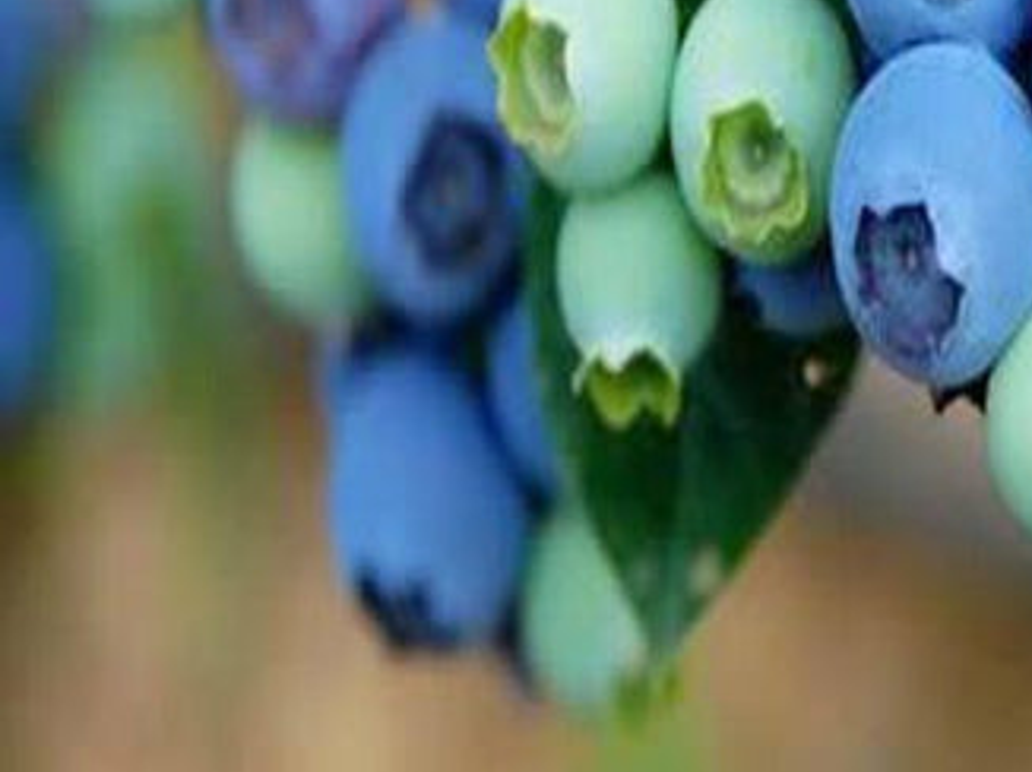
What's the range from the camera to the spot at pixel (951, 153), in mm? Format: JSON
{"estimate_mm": 297}
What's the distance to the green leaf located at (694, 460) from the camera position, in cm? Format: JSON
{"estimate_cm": 34.5}
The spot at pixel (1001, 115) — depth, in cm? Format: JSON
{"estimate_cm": 30.0}
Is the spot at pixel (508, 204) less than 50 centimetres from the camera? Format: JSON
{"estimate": true}
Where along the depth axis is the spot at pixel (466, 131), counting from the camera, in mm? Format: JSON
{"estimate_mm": 357}
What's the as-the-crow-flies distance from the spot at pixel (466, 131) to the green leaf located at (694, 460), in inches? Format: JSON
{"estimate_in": 0.9}
